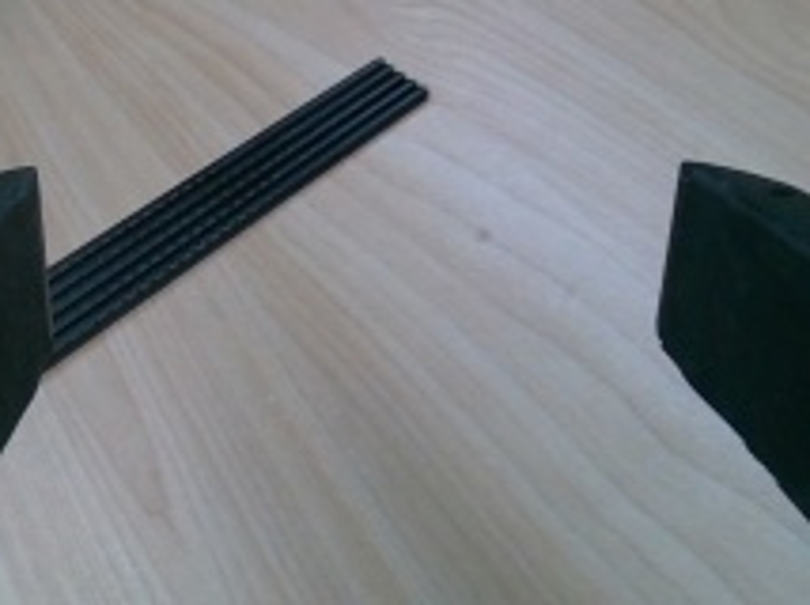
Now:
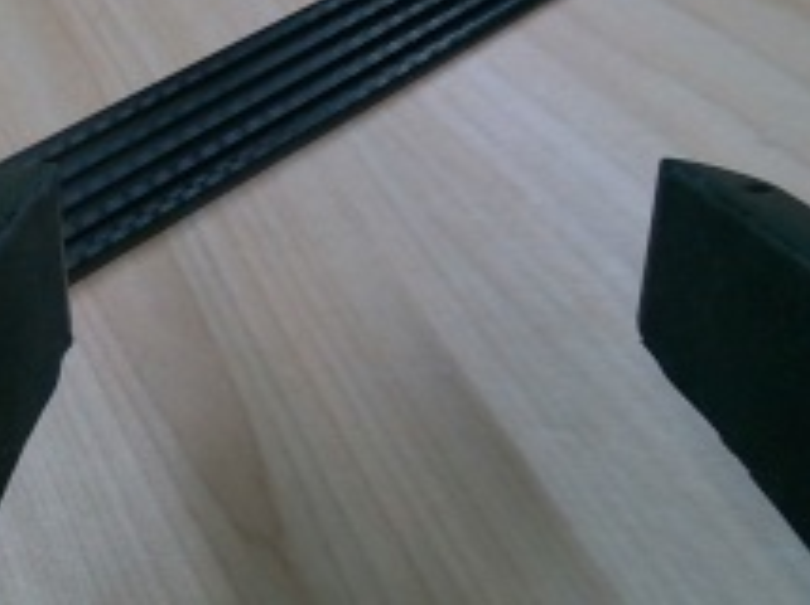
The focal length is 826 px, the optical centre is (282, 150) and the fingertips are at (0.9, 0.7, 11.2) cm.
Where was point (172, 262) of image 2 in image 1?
[107, 352]
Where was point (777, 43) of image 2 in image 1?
[495, 168]
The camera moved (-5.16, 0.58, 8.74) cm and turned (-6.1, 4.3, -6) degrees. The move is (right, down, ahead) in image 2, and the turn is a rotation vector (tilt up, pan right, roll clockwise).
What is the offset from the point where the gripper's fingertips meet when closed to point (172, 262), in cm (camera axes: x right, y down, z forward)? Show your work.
Same point in image 1: (107, 352)
Lens distortion: small
Corrected for the turn = (107, 352) rotated by (6.1, -4.3, 6) degrees = (29, 241)
Shift in x = 29 - 172 = -143 px
Pixels from centre = 29 - 282 = -253 px
Depth = (focal length * move right - pixels from centre * move ahead) / shift = (826 * (-5.16) - (-253) * 8.74) / (-143) = (-4262.16 - (-2211.22)) / (-143) = -2050.94 / (-143) = 14.3 cm
Right of the camera = (x - centre x) * depth / focal length = (172 - 282) * 14.3 / 826 = -1.9 cm
Down from the camera = (y - centre y) * depth / focal length = (262 - 150) * 14.3 / 826 = 1.9 cm
From the fingertips = (right, down, depth) - fingertips = (-1.9, 1.9, 14.3) - (0.9, 0.7, 11.2) = (-2.8, 1.2, 3.1) cm
Between the fingers? no
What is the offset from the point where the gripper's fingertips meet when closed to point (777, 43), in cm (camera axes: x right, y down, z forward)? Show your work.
Same point in image 1: (495, 168)
Lens distortion: small
Corrected for the turn = (495, 168) rotated by (6.1, -4.3, 6) degrees = (432, 99)
Shift in x = 432 - 777 = -345 px
Pixels from centre = 432 - 282 = 150 px
Depth = (focal length * move right - pixels from centre * move ahead) / shift = (826 * (-5.16) - 150 * 8.74) / (-345) = (-4262.16 - 1311) / (-345) = -5573.16 / (-345) = 16.2 cm
Right of the camera = (x - centre x) * depth / focal length = (777 - 282) * 16.2 / 826 = 9.7 cm
Down from the camera = (y - centre y) * depth / focal length = (43 - 150) * 16.2 / 826 = -2.1 cm
From the fingertips = (right, down, depth) - fingertips = (9.7, -2.1, 16.2) - (0.9, 0.7, 11.2) = (8.8, -2.8, 5.0) cm
Between the fingers? no
